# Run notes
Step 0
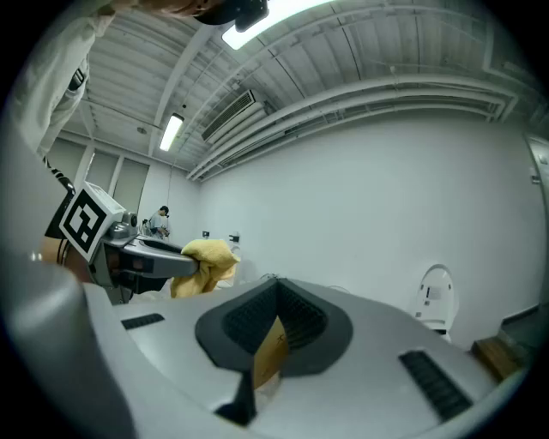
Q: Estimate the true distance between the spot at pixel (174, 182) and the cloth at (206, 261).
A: about 374 centimetres
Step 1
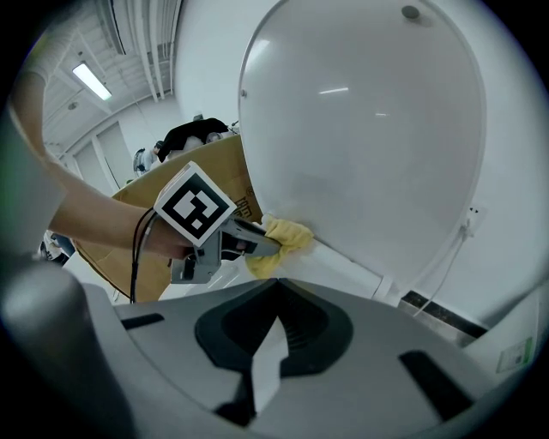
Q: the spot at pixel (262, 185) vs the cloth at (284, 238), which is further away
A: the spot at pixel (262, 185)
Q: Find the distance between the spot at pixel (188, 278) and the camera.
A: about 16 centimetres
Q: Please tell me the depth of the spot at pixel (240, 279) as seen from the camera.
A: about 33 centimetres
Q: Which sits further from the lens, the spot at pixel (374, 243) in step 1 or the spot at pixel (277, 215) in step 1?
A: the spot at pixel (277, 215) in step 1
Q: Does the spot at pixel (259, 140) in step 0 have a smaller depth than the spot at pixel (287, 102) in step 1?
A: no
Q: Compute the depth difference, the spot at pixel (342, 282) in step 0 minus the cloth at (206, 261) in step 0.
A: about 87 centimetres
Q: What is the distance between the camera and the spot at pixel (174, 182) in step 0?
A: about 276 centimetres
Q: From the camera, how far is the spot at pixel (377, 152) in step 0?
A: about 101 centimetres
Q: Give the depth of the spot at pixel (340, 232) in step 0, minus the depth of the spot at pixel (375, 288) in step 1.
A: 100 centimetres
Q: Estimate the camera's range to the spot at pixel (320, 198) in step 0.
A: about 130 centimetres
